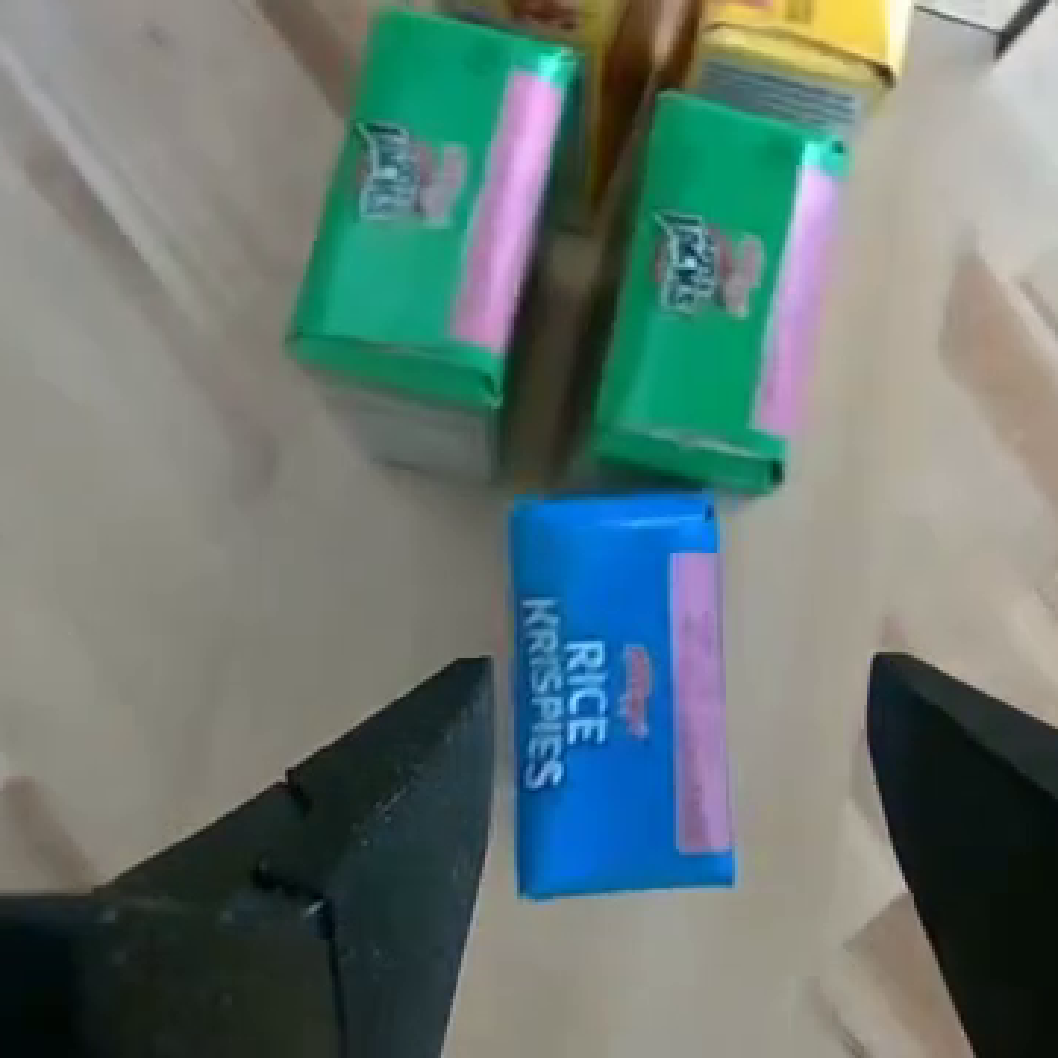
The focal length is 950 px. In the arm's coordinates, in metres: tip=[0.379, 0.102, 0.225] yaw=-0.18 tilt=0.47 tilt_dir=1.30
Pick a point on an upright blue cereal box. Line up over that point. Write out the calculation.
Upright blue cereal box: pixel (621, 697)
Going straight down, the gripper lands at: (648, 671)
Offset right in the image ≈ -0.005 m
Offset up in the image ≈ -0.005 m
Image right, in the arm's axes = (cos(yaw), sin(yaw)) = (cos(-0.18), sin(-0.18)) = (0.984, -0.179)
Image up, in the arm's axes = (-sin(yaw), cos(yaw)) = (0.179, 0.984)
Move = offset right × image right + offset up × image up = -0.005 × (0.984, -0.179) + (-0.005) × (0.179, 0.984) = (-0.006, -0.004) m
New position = tip + move = (0.379, 0.102) + (-0.006, -0.004) = (0.373, 0.098) m
Length of the move = √((-0.006)² + (-0.004)²) = 0.007 m
Lined up already (within 0.02 m)? 0.007 < 0.02, so yes
